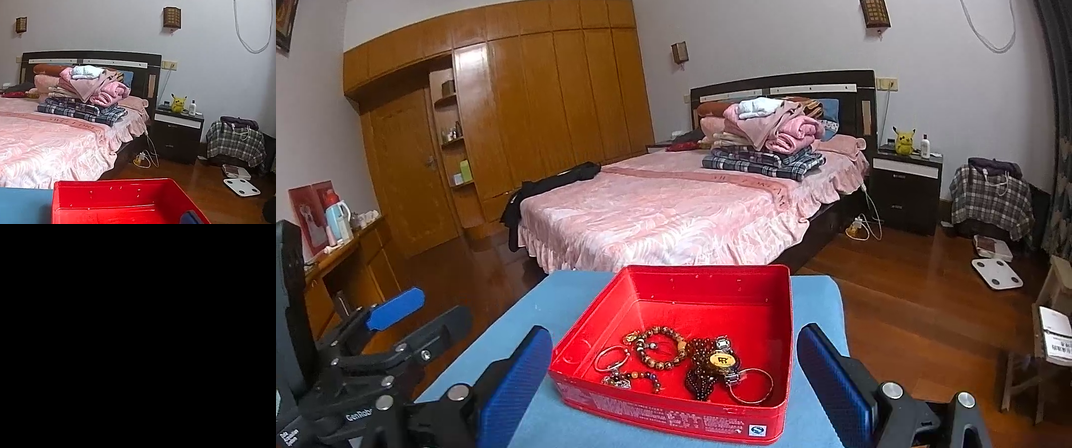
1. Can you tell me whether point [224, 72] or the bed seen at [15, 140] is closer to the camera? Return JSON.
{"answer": "bed seen at [15, 140]"}
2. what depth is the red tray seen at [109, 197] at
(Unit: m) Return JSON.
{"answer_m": 0.42}
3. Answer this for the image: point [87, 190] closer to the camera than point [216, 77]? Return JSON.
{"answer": true}
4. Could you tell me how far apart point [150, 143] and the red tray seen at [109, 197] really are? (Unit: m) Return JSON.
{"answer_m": 1.71}
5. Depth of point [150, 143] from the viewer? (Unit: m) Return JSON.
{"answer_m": 2.12}
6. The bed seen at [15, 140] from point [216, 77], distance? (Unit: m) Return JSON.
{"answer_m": 2.08}
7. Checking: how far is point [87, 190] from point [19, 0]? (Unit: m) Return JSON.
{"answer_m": 3.46}
